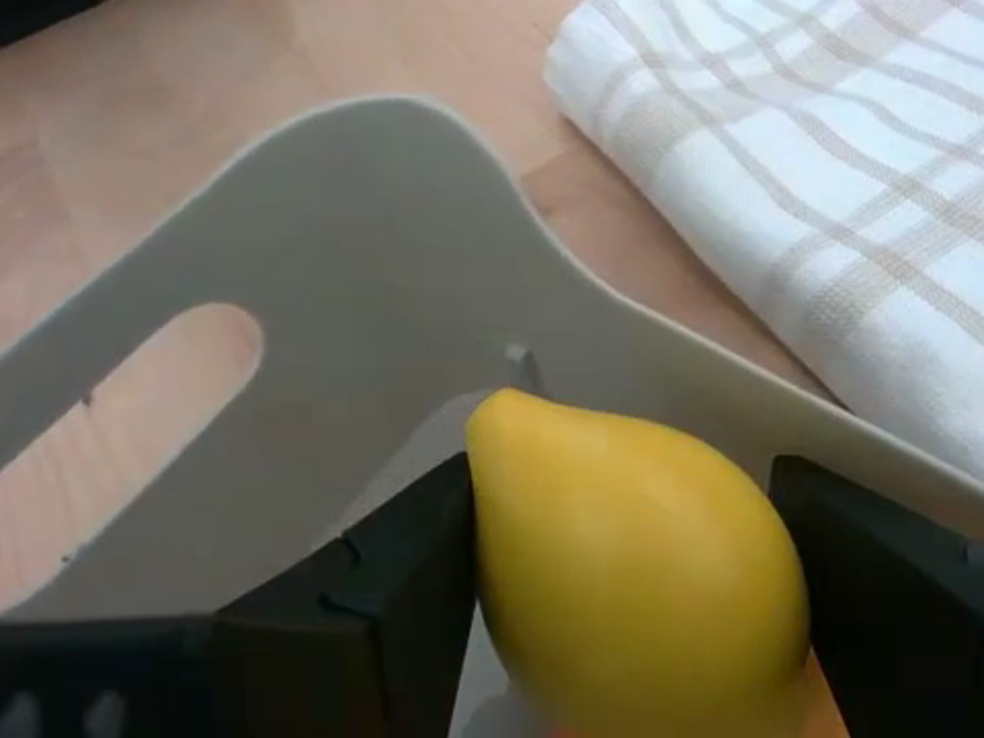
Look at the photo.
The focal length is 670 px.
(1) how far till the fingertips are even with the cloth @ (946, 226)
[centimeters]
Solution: Approximately 4.6 centimeters.
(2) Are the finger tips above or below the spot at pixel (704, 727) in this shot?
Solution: The finger tips appear above the spot at pixel (704, 727) in the shot.
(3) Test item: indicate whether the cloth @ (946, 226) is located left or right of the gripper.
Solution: The answer is right.
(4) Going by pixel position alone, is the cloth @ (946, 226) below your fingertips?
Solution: No.
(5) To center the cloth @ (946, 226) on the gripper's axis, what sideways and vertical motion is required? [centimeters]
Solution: Move the gripper 6.8 centimeters to the right and 3.7 centimeters up.
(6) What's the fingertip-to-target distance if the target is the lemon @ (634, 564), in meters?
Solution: 0.033 meters.
